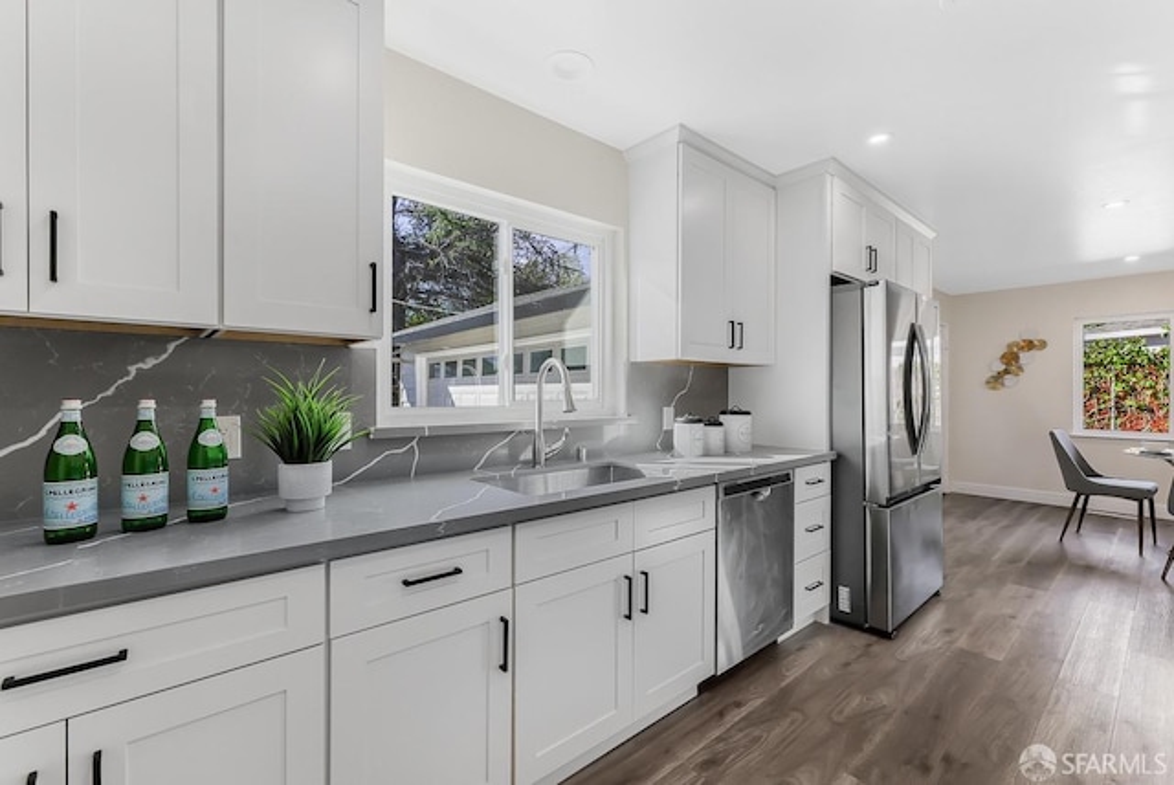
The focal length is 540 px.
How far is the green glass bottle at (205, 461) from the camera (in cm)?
129.8
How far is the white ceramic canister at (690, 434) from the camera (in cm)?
266.6
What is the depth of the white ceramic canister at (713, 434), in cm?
271.7
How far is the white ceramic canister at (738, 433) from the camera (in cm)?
283.0
